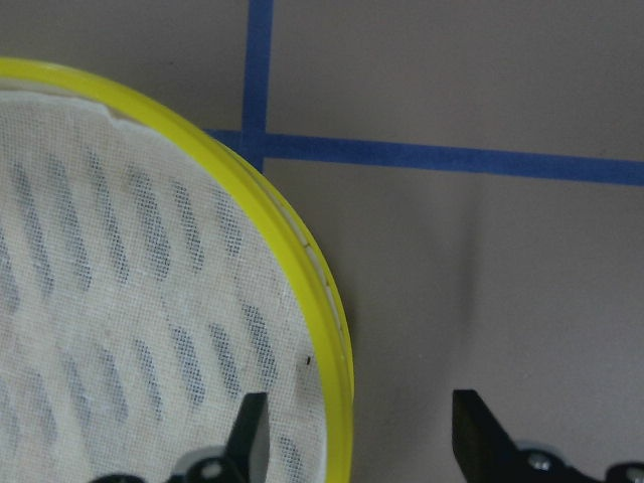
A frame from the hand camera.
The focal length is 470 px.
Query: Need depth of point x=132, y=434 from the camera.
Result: Approximately 174 millimetres
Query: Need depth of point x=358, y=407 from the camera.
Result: Approximately 194 millimetres
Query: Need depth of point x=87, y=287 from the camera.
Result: Approximately 174 millimetres
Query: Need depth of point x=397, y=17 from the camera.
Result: Approximately 190 millimetres
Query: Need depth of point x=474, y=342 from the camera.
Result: Approximately 194 millimetres
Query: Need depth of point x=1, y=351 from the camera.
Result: Approximately 175 millimetres
